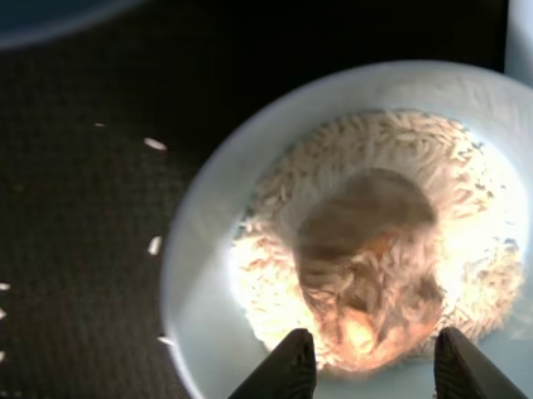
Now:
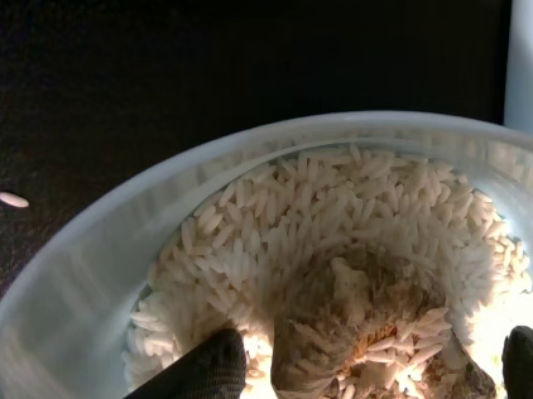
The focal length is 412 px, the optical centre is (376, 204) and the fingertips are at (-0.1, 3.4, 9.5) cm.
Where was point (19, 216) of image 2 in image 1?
[156, 155]
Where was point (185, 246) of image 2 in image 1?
[268, 189]
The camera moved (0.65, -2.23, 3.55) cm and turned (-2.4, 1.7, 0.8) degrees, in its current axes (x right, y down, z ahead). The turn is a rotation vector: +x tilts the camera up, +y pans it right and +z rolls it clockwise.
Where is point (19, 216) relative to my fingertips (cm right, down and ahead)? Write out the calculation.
In image 1: (156, 155)
Lens distortion: small
With the camera's turn undone = (156, 155) rotated by (2.4, -1.7, -0.8) degrees = (138, 140)
Parallax in x = 138 - 19 = 119 px
Pixels from centre = 138 - 376 = -238 px
Depth = (focal length * move right - pixels from centre * move ahead) / parallax = (412 * 0.65 - (-238) * 3.55) / 119 = (267.8 - (-844.9)) / 119 = 1112.7 / 119 = 9.4 cm
Right of the camera = (x - centre x) * depth / focal length = (19 - 376) * 9.4 / 412 = -8.1 cm
Down from the camera = (y - centre y) * depth / focal length = (216 - 204) * 9.4 / 412 = 0.3 cm
Offset = (right, down, depth) - fingertips = (-8.1, 0.3, 9.4) - (-0.1, 3.4, 9.5) = (-8.0, -3.1, -0.1) cm
Between the fingers? no
